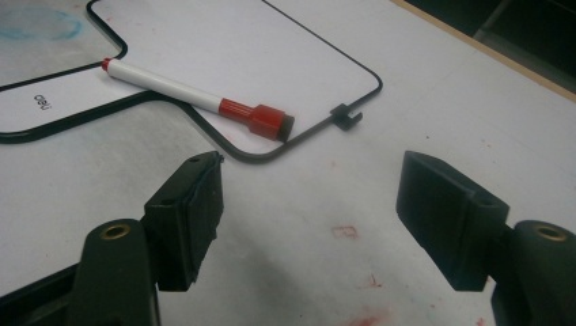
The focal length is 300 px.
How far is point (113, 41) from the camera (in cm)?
21.0
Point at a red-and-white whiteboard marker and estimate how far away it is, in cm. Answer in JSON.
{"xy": [269, 122], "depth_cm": 17.3}
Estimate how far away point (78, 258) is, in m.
0.117
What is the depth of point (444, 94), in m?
0.273
